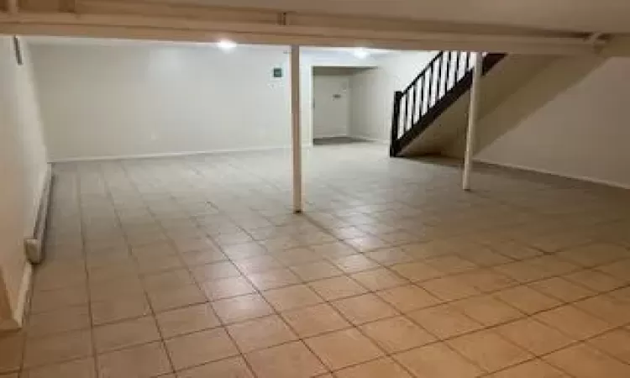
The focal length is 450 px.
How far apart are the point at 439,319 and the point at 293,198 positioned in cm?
256

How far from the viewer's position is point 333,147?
972 centimetres

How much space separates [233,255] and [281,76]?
637 cm

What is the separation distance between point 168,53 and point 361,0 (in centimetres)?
626

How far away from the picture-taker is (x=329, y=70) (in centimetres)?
1100

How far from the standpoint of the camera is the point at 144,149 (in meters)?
8.43

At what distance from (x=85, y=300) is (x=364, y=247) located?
81.8 inches

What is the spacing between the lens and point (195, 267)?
3352mm

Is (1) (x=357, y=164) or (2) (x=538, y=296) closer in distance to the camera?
(2) (x=538, y=296)

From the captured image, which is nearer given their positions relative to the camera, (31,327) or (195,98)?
(31,327)

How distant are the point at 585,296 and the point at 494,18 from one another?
7.53 feet

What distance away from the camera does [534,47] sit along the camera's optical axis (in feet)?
15.8

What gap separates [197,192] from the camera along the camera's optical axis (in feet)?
18.7

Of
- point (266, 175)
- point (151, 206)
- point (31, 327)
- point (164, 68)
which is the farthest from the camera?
point (164, 68)

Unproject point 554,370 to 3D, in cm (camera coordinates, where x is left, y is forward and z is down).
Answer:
(-113, 212, 85)

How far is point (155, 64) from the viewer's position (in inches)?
324

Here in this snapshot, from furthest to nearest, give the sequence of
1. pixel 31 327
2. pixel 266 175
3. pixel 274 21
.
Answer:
pixel 266 175
pixel 274 21
pixel 31 327

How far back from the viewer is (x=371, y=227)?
430 cm

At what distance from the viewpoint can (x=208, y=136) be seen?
8898mm

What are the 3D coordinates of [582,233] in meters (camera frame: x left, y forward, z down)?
(-2.42, 4.08, 0.40)

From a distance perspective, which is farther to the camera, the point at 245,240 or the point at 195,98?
the point at 195,98

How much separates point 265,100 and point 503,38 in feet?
18.1

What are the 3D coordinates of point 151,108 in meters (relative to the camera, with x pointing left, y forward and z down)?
(3.01, 8.33, -1.48)
